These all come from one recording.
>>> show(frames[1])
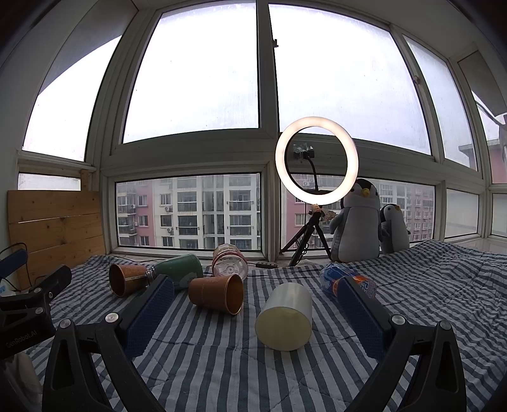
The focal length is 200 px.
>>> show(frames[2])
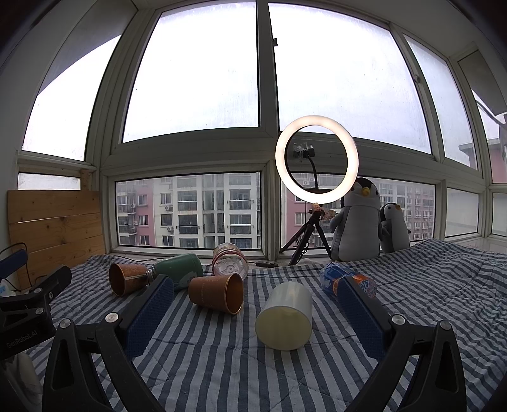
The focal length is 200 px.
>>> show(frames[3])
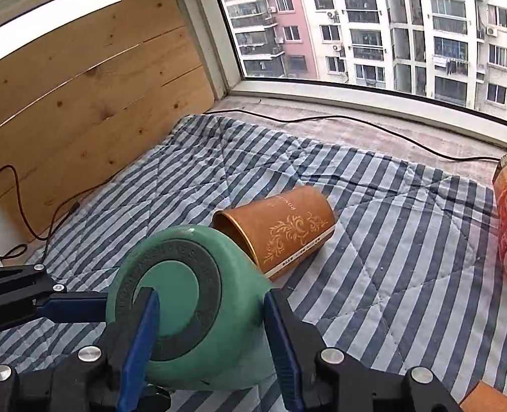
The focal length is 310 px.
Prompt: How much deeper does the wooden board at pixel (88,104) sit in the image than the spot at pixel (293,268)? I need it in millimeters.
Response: Approx. 163 mm

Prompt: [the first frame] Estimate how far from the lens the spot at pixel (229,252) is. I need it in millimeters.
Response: Approx. 442 mm

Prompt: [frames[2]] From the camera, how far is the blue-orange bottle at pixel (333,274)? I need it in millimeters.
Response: Approx. 352 mm

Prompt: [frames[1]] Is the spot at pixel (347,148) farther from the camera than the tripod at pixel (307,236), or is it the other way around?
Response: The tripod at pixel (307,236)

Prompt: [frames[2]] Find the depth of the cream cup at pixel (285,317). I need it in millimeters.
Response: Approx. 217 mm

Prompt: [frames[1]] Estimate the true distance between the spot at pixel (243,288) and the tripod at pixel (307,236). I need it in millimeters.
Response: Approx. 299 mm

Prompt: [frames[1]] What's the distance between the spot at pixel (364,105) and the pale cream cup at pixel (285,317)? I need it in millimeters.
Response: Approx. 898 mm

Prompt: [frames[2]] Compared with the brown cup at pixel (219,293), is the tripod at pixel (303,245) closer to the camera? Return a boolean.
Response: False

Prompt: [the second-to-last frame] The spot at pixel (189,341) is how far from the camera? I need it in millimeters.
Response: Approx. 231 mm

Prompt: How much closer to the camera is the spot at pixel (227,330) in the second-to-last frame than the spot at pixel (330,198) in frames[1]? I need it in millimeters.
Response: 256 mm

